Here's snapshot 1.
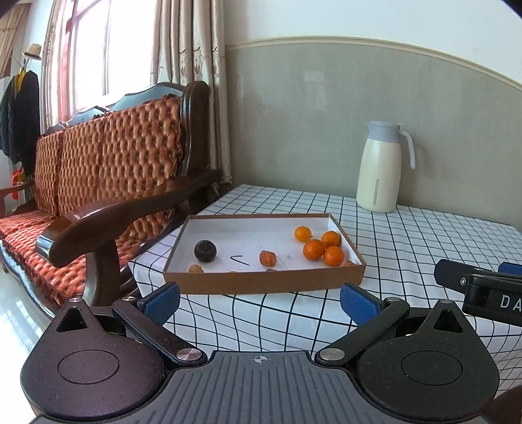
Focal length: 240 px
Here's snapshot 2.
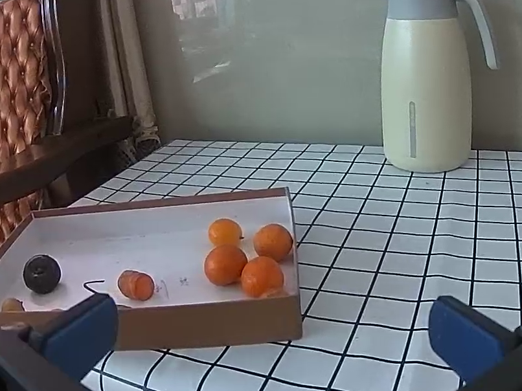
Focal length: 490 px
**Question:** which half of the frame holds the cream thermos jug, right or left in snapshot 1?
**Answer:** right

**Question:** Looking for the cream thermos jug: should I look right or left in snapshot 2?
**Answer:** right

